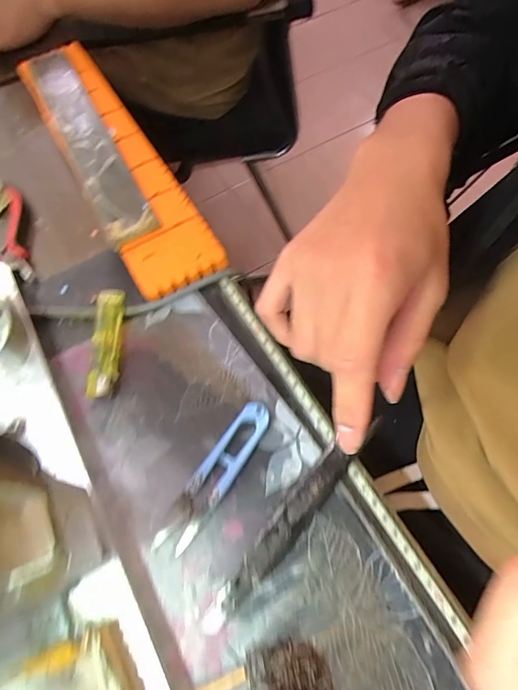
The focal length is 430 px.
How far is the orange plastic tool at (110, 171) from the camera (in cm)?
38.9
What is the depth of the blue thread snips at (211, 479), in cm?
26.8
